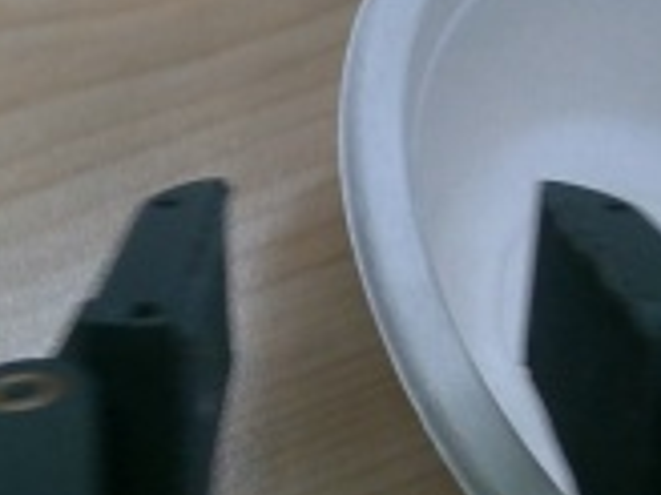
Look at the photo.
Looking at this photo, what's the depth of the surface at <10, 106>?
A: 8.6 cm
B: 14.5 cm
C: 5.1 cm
B
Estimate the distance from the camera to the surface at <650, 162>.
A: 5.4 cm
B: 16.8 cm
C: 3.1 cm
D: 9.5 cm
B
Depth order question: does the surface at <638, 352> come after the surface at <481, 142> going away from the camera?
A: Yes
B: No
B
